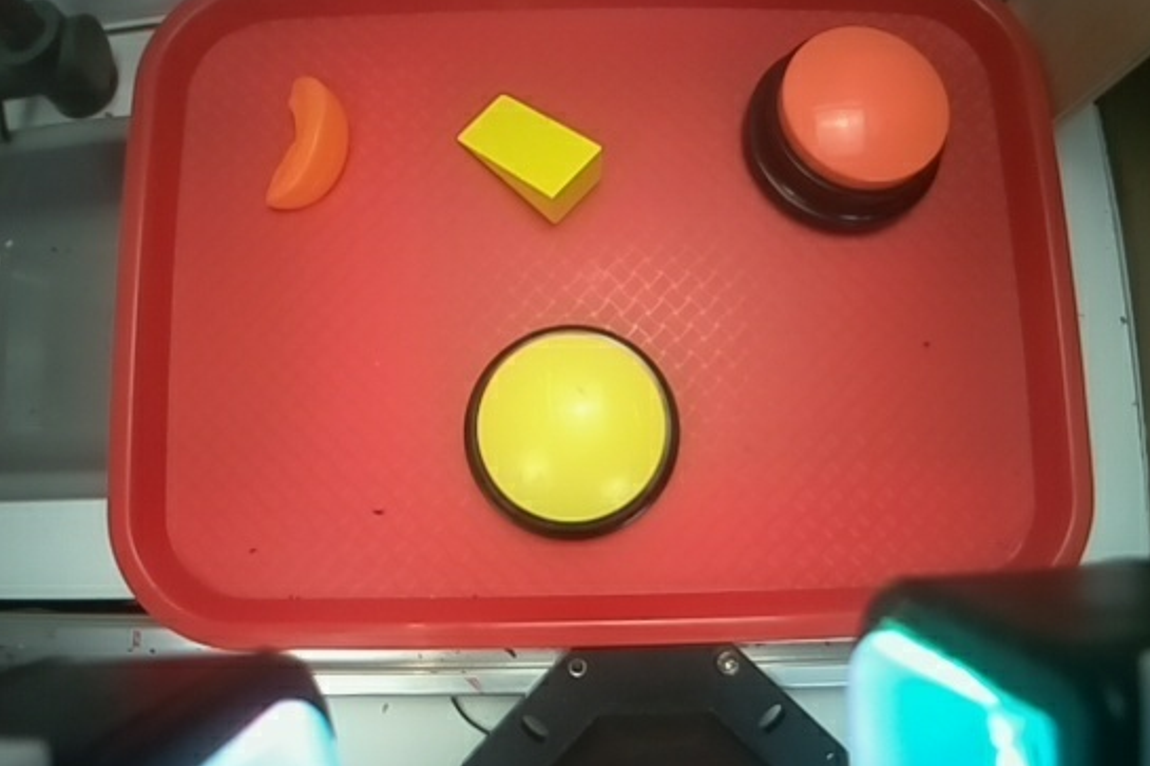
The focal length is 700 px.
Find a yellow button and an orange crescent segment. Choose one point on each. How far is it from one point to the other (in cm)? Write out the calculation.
Yellow button: at (570, 429), depth ≈ 25.7 cm
Orange crescent segment: at (307, 144), depth ≈ 28.4 cm
Gap across the image ≈ 16.4 cm
Depth gap = 28.4 - 25.7 = 2.7 cm
Total distance = √(gap across the image² + depth gap²) = √(16.4² + 2.7²) = 16.6 cm
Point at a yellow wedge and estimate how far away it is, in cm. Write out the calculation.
Pixel: (532, 152)
Edges: (505, 184), (559, 122)
Apparent size = √((559 - 505)² + (184 - 122)²) = 82 px
Physical size ≈ 3.3 cm
Distance = focal length × physical size / apparent size = 700 × 3.3 / 82 = 28.2 cm
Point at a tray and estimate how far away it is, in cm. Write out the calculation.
Pixel: (338, 496)
Edges: (119, 300), (1072, 300)
Apparent size = 1072 - 119 = 953 px
Physical size ≈ 40.5 cm
Distance = focal length × physical size / apparent size = 700 × 40.5 / 953 = 29.7 cm
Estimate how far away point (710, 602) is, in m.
0.283
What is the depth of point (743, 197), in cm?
30.2
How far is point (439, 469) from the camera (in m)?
0.291
